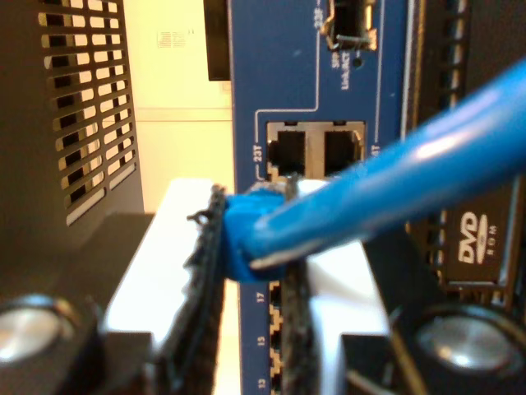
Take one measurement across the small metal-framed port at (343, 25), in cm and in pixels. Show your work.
Actual span ≈ 1.2 cm
Edge pixels: (322, 25), (372, 25)
Span in the image = 372 - 322 = 50 px
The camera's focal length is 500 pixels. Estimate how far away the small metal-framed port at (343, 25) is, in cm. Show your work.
Depth = focal length * actual span / span in the image = 500 * 1.2 / 50 = 12.0 cm
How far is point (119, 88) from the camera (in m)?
0.495
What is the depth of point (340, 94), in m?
0.130
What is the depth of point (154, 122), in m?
2.665
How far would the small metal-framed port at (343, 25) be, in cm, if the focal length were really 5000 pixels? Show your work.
Depth = focal length * actual span / span in the image = 5000 * 1.2 / 50 = 120.0 cm
